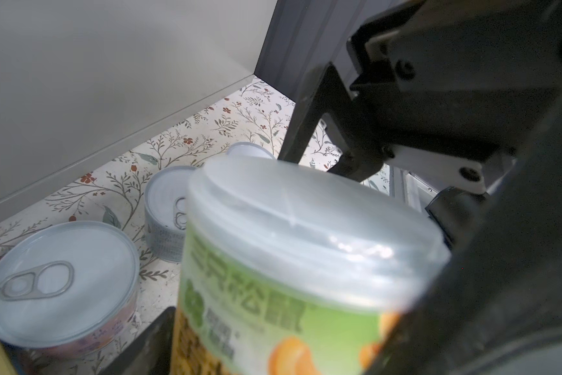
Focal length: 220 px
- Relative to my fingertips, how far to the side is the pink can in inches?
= 5.0 left
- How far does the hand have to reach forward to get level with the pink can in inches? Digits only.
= 1.3
